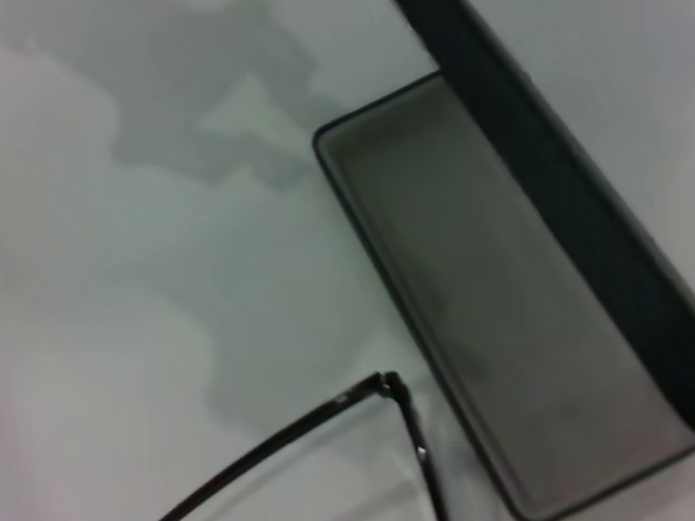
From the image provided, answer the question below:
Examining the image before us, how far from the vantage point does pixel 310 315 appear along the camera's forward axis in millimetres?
292

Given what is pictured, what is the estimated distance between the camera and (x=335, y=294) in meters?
0.294

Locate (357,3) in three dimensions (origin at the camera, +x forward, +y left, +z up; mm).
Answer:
(339, -4, 111)

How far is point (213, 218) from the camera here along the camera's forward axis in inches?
12.28

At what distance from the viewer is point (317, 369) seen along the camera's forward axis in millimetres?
282

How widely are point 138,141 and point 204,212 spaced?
4.7cm

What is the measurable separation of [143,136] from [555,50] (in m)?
0.175

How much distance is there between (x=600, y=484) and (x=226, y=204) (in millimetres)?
171

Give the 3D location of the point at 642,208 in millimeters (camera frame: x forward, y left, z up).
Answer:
(293, -109, 19)

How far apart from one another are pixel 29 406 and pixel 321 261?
121 millimetres

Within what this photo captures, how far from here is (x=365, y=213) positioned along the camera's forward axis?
300 millimetres

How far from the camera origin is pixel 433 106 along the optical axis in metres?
0.314

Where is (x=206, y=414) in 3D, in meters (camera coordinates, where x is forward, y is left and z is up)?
(0.279, 0.050, -0.055)

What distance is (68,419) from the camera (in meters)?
0.285

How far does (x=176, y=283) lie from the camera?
305 mm

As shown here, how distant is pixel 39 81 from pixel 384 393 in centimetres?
21.3

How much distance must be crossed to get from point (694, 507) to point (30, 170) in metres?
0.283

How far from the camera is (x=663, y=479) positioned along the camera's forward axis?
0.255m
